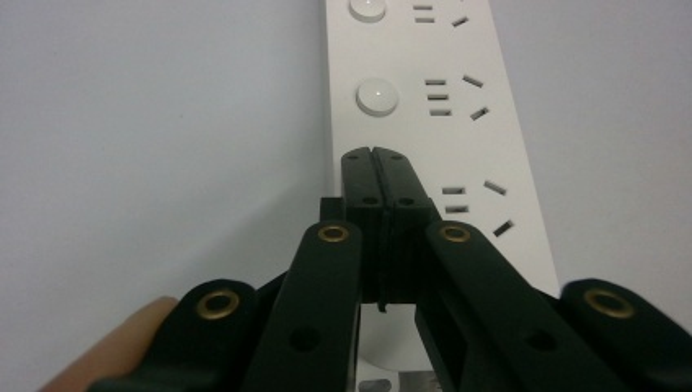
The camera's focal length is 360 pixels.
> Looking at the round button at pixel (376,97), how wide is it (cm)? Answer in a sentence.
The true width of the round button at pixel (376,97) is 1.6 centimeters.
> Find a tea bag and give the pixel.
I don't see any tea bag in this image.
